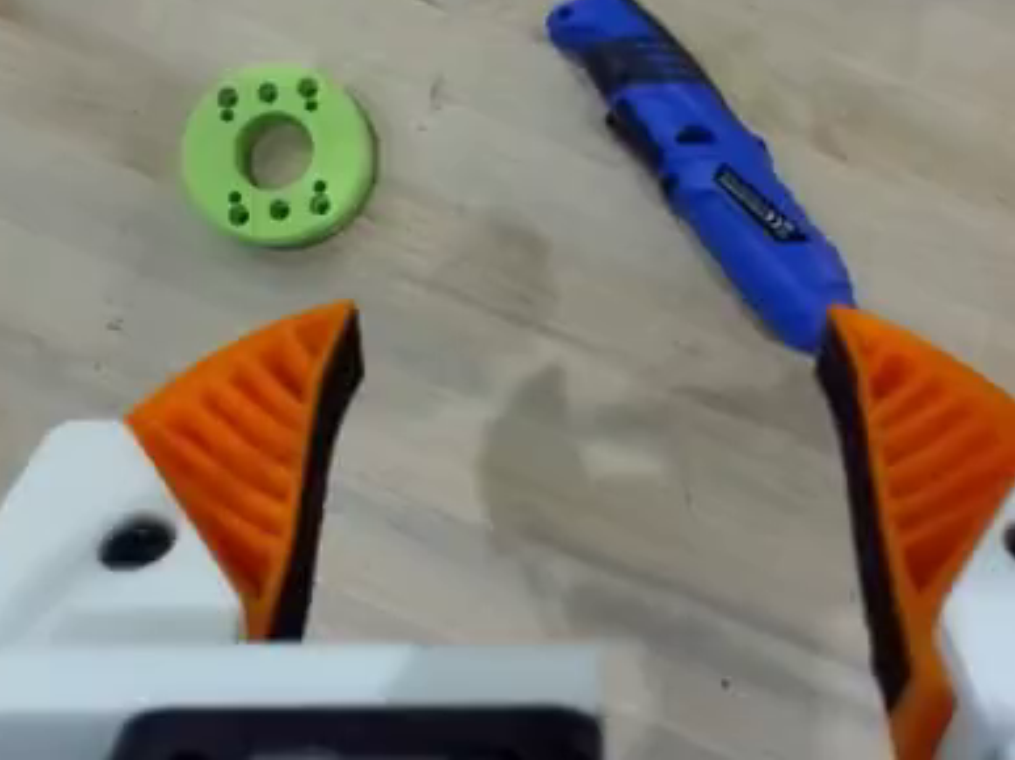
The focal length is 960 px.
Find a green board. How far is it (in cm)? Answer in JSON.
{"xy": [281, 218], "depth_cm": 47.0}
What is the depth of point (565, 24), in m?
0.465
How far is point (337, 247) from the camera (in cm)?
47.7
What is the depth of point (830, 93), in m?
0.493
